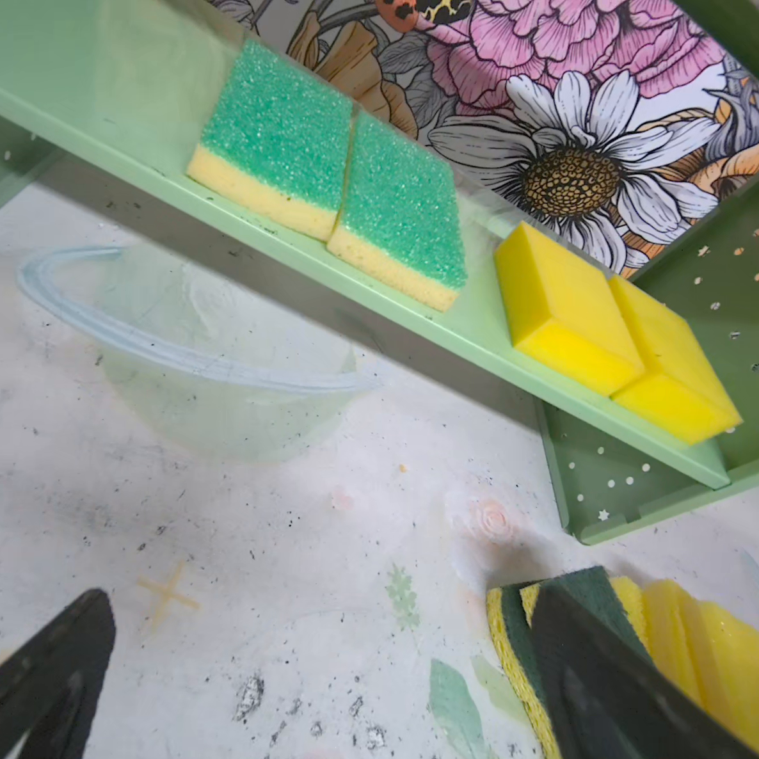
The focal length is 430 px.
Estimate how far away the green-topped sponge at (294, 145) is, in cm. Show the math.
True size ≈ 6.1 cm
Edge pixels: (216, 108), (344, 168)
Size in pixels = √((344 - 216)² + (168 - 108)²) = 141 px
Depth = focal length × true size / size in pixels = 430 × 6.1 / 141 = 18.6 cm
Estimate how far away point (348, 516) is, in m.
0.282
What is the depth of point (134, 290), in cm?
30.0
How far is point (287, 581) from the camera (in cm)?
24.2
